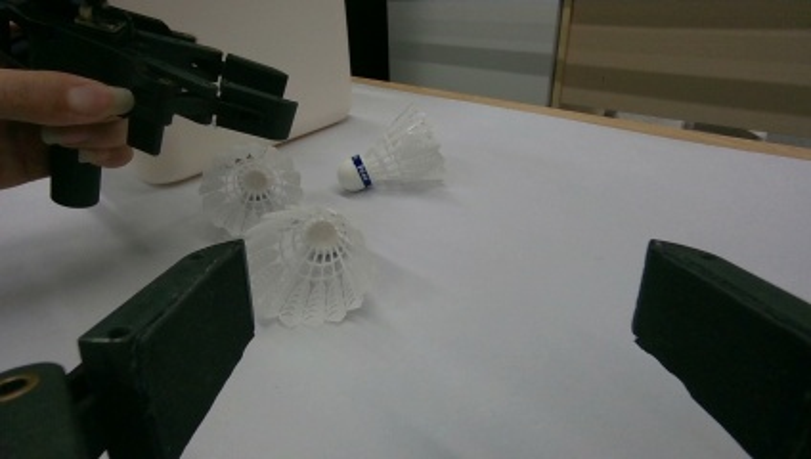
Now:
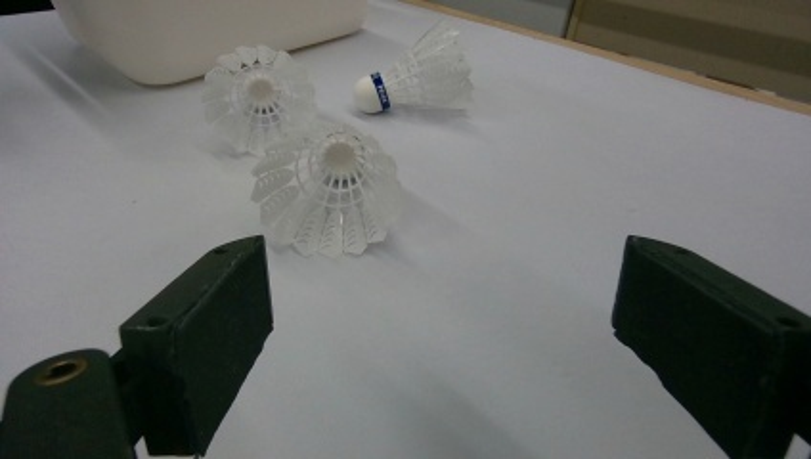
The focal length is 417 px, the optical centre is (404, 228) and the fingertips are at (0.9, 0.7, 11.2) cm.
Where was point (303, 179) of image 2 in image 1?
[288, 257]
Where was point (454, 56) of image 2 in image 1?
[423, 134]
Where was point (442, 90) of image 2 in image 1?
[417, 165]
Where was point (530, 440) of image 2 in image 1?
out of view
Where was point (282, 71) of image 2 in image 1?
[271, 162]
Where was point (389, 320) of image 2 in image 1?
[365, 382]
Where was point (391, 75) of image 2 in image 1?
[369, 156]
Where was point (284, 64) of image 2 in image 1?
[272, 156]
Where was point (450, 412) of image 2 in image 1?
out of view
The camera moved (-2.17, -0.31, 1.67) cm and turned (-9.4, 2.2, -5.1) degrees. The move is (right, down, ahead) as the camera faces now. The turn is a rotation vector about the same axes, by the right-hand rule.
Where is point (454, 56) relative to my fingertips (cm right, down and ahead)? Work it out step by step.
In image 1: (423, 134)
Lens distortion: small
Corrected for the turn = (423, 134) rotated by (9.4, -2.2, 5.1) degrees = (419, 60)
Disparity in x = 419 − 454 = -35 px
Pixels from centre = 419 − 404 = 15 px
Depth = (focal length × move right − pixels from centre × move ahead) ÷ disparity = (417 × (-2.17) − 15 × 1.67) ÷ (-35) = (-904.89 − 25.05) ÷ (-35) = -929.94 ÷ (-35) = 26.6 cm
Right of the camera = (x − centre x) × depth ÷ focal length = (454 − 404) × 26.6 ÷ 417 = 3.2 cm
Down from the camera = (y − centre y) × depth ÷ focal length = (56 − 228) × 26.6 ÷ 417 = -11.0 cm
Offset = (right, down, depth) − fingertips = (3.2, -11.0, 26.6) − (0.9, 0.7, 11.2) = (2.3, -11.7, 15.4) cm
Between the fingers? no
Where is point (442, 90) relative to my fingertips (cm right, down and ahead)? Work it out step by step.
In image 1: (417, 165)
Lens distortion: small
Corrected for the turn = (417, 165) rotated by (9.4, -2.2, 5.1) degrees = (410, 94)
Disparity in x = 410 − 442 = -32 px
Pixels from centre = 410 − 404 = 6 px
Depth = (focal length × move right − pixels from centre × move ahead) ÷ disparity = (417 × (-2.17) − 6 × 1.67) ÷ (-32) = (-904.89 − 10.02) ÷ (-32) = -914.91 ÷ (-32) = 28.6 cm
Right of the camera = (x − centre x) × depth ÷ focal length = (442 − 404) × 28.6 ÷ 417 = 2.6 cm
Down from the camera = (y − centre y) × depth ÷ focal length = (90 − 228) × 28.6 ÷ 417 = -9.5 cm
Offset = (right, down, depth) − fingertips = (2.6, -9.5, 28.6) − (0.9, 0.7, 11.2) = (1.7, -10.2, 17.4) cm
Between the fingers? no
